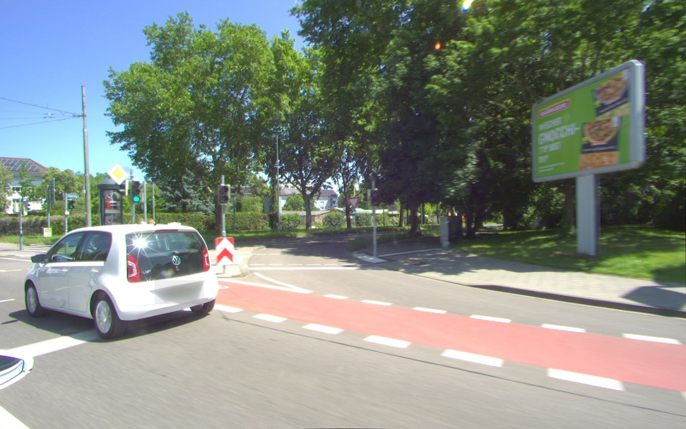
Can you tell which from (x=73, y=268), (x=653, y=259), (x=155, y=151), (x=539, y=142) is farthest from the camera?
(x=155, y=151)

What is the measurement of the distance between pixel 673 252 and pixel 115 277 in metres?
13.3

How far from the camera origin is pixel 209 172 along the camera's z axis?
34904mm

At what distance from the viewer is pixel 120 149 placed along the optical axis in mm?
30848

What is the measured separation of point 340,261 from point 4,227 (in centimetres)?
4220

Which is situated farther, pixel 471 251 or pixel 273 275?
pixel 471 251

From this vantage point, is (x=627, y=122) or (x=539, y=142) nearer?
(x=627, y=122)

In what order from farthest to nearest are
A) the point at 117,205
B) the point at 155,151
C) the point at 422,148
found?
the point at 155,151 > the point at 117,205 > the point at 422,148

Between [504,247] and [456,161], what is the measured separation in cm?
420

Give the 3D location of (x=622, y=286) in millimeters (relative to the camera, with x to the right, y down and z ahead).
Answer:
(6134, 1381, 7713)

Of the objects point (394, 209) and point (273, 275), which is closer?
point (273, 275)

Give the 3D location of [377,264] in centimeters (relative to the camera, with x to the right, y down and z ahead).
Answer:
(135, 165, 1403)

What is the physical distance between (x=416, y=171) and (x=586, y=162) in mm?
8216

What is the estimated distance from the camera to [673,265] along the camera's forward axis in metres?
8.66

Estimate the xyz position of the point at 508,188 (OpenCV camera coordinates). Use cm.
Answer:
(995, -189, 2118)

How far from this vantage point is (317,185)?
134 feet

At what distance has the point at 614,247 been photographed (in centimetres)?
1189

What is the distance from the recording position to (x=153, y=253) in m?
4.75

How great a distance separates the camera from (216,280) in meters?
5.29

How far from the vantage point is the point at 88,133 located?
24.6 m

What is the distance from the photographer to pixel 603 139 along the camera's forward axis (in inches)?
412

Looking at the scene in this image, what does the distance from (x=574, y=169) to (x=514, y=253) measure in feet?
11.2

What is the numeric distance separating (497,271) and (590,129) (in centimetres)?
516
